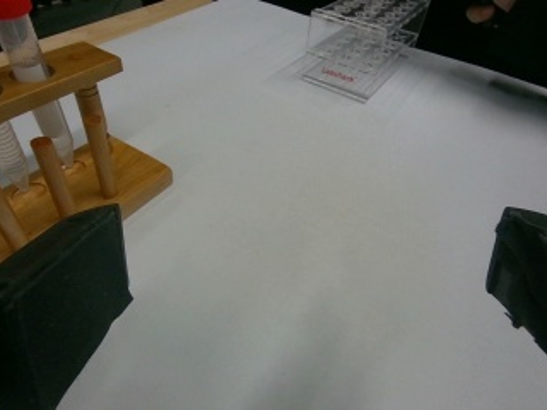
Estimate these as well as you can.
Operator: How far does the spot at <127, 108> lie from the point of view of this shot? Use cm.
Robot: 33.7
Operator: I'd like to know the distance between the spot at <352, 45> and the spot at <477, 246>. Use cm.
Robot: 26.3
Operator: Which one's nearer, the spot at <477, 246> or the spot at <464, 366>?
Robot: spot at <464, 366>
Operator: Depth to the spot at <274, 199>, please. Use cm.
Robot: 27.5
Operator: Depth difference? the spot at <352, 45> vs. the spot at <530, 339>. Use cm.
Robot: 20.1
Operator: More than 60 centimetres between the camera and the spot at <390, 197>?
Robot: no
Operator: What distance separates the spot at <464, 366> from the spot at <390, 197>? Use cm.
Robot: 13.1
